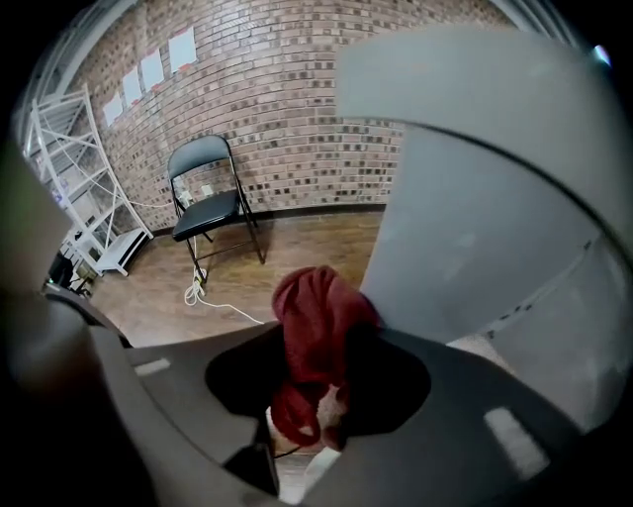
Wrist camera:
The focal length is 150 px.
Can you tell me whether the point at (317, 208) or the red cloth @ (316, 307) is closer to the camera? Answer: red cloth @ (316, 307)
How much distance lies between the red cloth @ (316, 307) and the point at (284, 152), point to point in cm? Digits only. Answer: 114.1
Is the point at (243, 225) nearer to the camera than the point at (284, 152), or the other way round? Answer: point at (284, 152)
